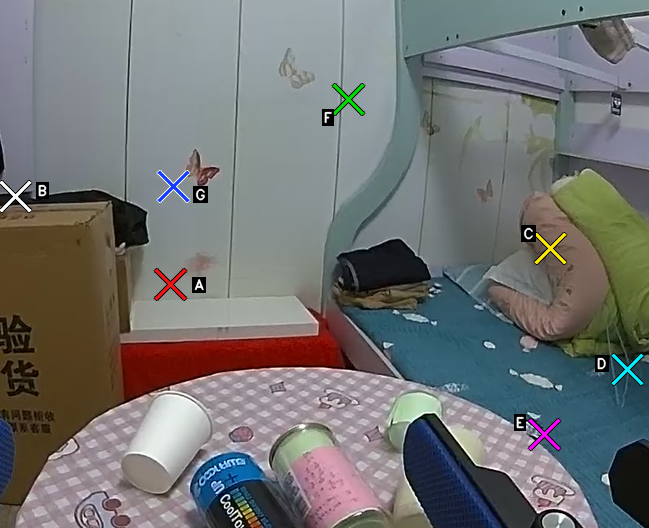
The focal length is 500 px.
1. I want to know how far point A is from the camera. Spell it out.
Six feet.
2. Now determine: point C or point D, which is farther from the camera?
Point C.
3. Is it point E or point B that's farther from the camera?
Point B.
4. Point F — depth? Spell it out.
Six feet.
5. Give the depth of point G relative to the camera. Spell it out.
Six feet.
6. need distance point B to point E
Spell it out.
Six feet.
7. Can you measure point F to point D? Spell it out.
Five feet.
